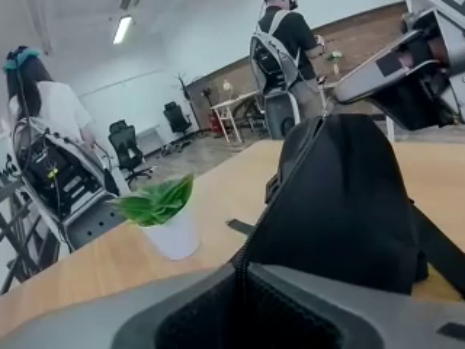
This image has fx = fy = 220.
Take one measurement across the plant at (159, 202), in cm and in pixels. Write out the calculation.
Real size ≈ 12.1 cm
Opposite edges: (122, 213), (189, 195)
Size in the image = √((189 - 122)² + (213 - 195)²) = 69 px
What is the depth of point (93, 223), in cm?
88.2
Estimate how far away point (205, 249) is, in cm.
39.7
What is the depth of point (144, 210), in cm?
34.2
